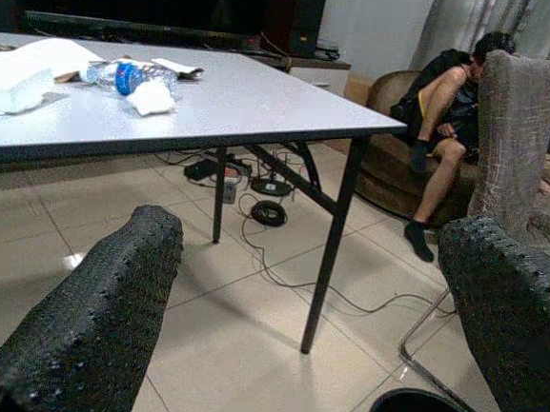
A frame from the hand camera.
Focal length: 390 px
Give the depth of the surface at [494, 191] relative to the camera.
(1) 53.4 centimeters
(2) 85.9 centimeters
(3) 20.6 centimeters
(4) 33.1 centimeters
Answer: 2
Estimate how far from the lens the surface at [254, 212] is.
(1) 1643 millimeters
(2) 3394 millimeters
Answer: 1
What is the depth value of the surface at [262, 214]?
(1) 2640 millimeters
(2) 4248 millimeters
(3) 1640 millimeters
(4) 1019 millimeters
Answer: 3
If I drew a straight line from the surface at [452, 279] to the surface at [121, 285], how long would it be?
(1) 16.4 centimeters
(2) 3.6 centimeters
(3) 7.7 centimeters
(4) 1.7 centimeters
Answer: 3
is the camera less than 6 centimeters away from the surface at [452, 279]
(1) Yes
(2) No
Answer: 2
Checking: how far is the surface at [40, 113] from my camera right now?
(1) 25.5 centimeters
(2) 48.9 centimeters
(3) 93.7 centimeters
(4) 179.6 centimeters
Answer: 2
